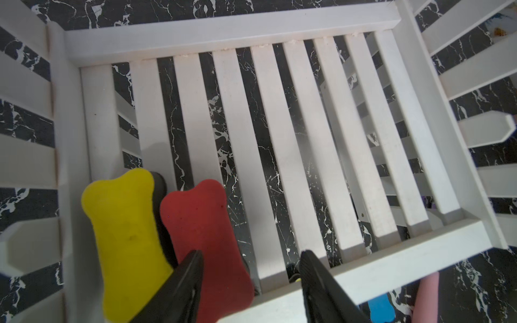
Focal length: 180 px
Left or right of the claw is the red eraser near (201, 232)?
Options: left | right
left
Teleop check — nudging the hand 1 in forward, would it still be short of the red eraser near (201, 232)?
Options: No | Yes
No
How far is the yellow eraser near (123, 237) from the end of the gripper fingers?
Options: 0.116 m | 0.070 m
0.070 m
